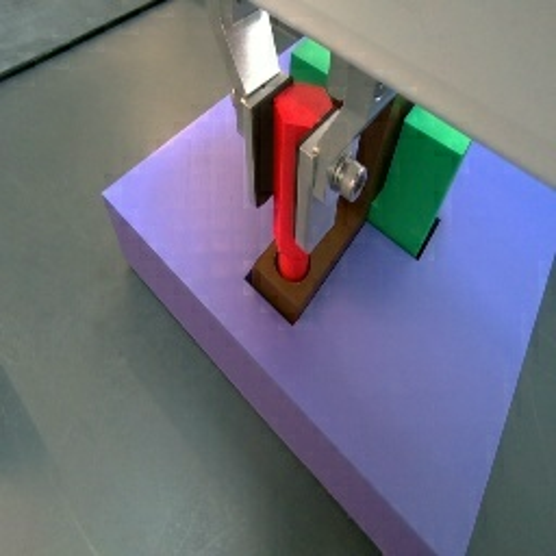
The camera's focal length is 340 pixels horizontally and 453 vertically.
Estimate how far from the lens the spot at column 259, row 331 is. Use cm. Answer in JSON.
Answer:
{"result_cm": 17.0}
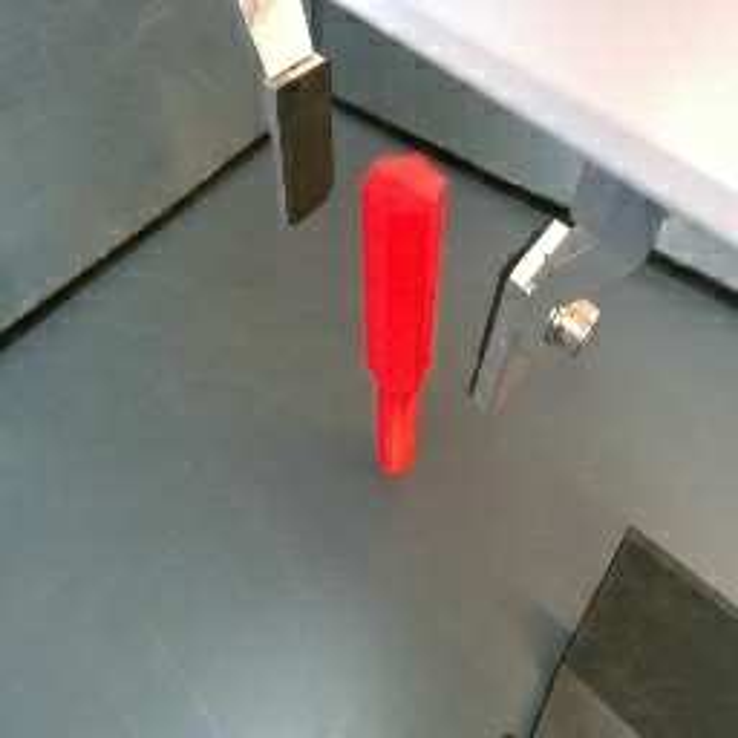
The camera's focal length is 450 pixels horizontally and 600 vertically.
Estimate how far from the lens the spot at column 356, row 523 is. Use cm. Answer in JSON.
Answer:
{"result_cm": 18.0}
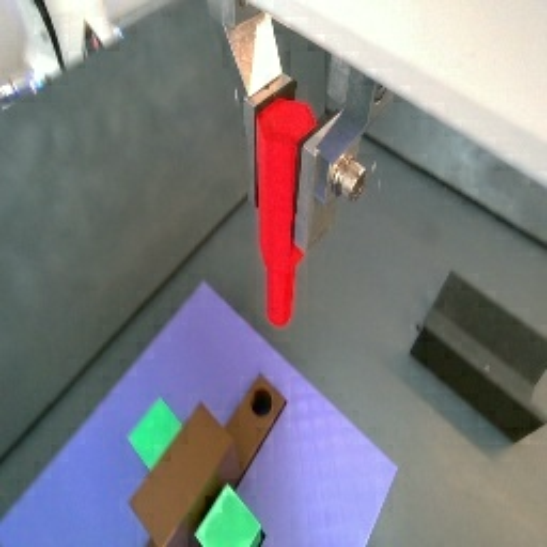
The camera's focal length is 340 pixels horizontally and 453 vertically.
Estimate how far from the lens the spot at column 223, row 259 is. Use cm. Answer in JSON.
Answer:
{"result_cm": 44.6}
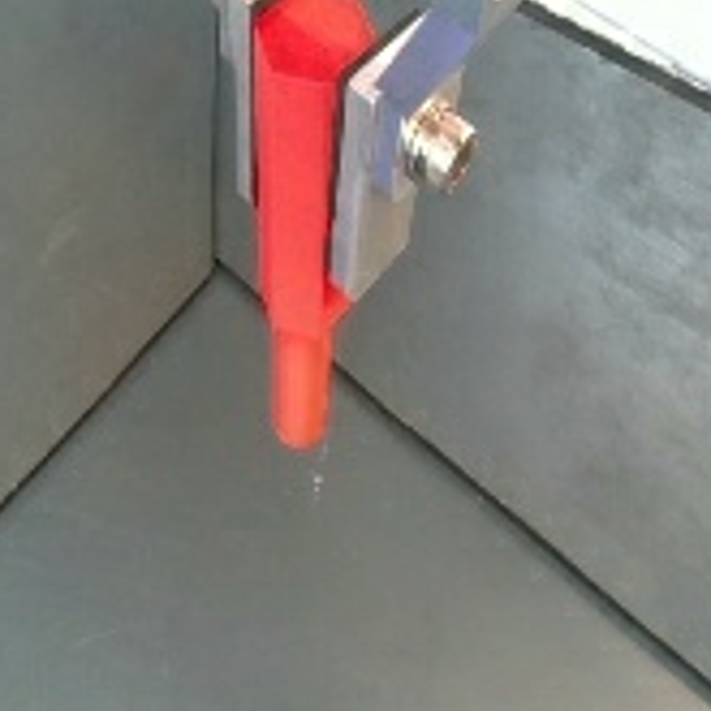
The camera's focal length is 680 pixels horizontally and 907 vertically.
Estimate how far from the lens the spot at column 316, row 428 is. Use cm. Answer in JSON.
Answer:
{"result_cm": 19.4}
